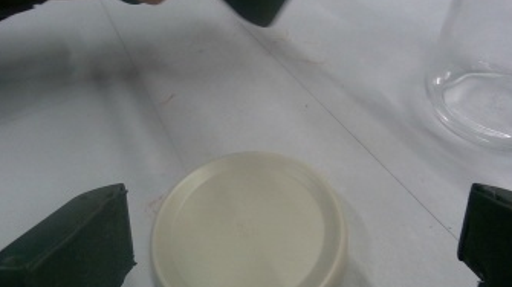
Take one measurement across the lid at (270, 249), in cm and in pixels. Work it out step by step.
Actual size ≈ 7.8 cm
Edge pixels: (152, 249), (346, 249)
Size in pixels = 346 - 152 = 194 px
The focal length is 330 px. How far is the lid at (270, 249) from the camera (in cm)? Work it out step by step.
Distance from the camera = focal length * actual size / size in pixels = 330 * 7.8 / 194 = 13.3 cm
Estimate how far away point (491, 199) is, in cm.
7.5
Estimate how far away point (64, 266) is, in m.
0.061
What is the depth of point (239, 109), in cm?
21.1
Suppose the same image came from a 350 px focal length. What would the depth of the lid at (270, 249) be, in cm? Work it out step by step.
Distance from the camera = focal length * actual size / size in pixels = 350 * 7.8 / 194 = 14.1 cm
